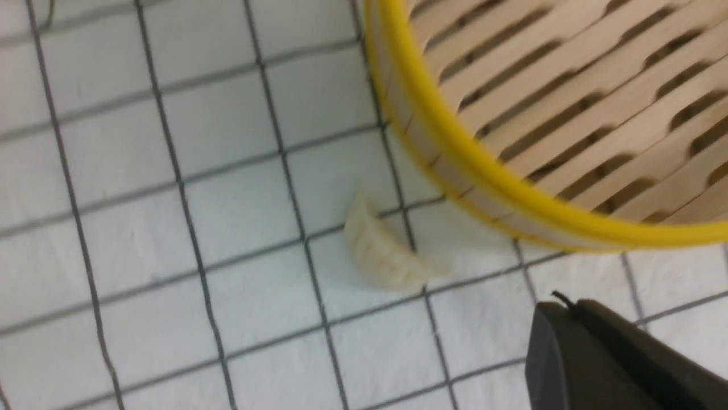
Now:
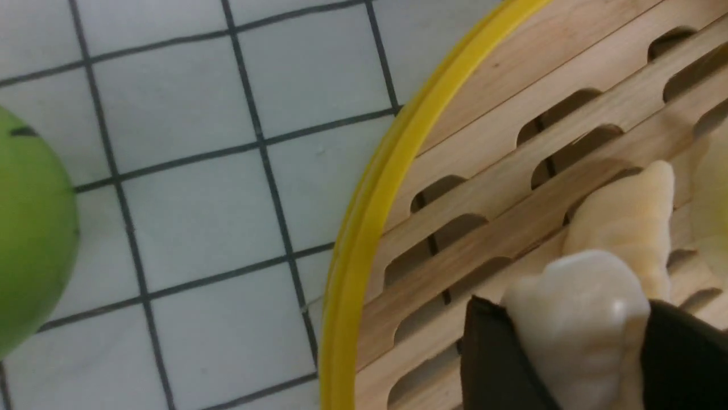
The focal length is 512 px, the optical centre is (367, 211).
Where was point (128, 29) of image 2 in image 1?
out of view
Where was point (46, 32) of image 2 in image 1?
out of view
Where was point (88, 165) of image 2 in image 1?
out of view
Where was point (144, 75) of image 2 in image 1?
out of view
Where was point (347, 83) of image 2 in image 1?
out of view
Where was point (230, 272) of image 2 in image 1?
out of view
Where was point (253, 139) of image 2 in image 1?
out of view
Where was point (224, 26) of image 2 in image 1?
out of view
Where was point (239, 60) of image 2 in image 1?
out of view
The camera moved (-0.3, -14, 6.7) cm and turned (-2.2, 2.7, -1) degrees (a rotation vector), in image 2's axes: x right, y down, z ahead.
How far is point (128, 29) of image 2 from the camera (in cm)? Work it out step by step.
Match in image 1: out of view, so can't triangulate
Depth ≈ 17.4 cm
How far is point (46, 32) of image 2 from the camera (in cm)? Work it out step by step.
Match in image 1: out of view, so can't triangulate
Depth ≈ 17.1 cm
